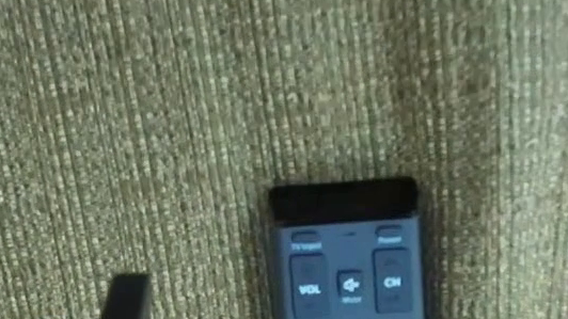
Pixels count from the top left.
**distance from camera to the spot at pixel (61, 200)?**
24.4 cm.

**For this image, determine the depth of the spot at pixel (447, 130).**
24.5 cm.

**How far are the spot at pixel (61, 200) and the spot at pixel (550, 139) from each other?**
15.2 cm.

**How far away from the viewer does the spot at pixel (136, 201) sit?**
24.5 cm.

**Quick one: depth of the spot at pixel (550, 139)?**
24.6 cm.

